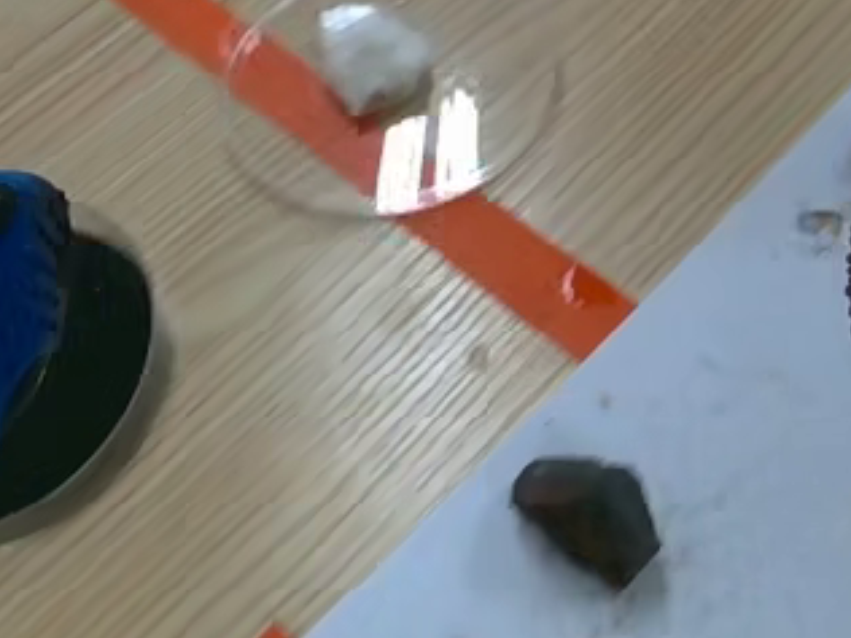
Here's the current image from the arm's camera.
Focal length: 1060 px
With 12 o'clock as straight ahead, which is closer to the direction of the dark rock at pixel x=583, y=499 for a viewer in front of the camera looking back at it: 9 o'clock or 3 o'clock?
9 o'clock
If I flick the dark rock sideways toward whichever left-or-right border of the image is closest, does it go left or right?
Right
